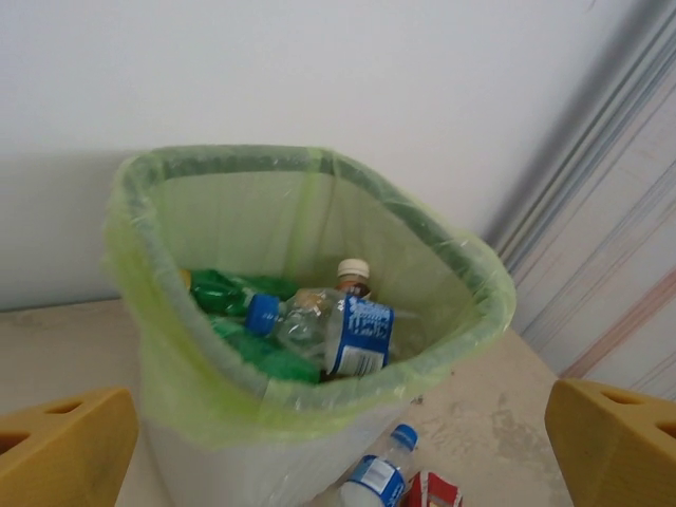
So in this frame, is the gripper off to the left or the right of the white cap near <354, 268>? left
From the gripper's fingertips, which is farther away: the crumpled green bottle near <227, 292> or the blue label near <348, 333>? crumpled green bottle
